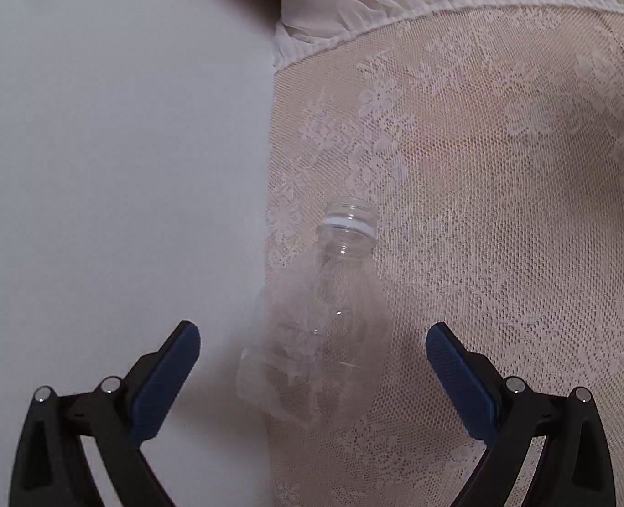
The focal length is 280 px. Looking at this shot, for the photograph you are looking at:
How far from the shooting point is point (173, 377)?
0.268ft

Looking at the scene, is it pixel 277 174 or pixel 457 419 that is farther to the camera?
pixel 277 174

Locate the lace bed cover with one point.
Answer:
(522, 228)

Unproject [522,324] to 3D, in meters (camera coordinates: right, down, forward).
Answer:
(0.106, 0.036, 0.109)

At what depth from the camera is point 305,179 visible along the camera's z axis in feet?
0.639

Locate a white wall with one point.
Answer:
(103, 160)

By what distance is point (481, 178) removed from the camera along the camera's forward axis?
127 millimetres

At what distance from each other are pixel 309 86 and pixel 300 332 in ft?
0.626

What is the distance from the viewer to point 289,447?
18.4cm

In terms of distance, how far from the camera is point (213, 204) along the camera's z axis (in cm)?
16.8

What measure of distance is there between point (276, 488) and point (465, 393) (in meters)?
0.219

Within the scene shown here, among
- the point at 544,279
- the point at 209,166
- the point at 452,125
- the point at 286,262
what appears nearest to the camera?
the point at 544,279

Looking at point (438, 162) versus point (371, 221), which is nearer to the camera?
point (438, 162)

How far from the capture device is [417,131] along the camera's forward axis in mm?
149

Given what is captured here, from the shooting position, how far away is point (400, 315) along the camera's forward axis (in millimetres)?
148

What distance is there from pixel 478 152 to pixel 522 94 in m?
0.052

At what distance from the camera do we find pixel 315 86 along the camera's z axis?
19.8 centimetres

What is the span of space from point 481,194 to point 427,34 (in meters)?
0.126

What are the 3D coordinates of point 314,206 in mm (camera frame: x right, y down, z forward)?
(2, -32, 188)
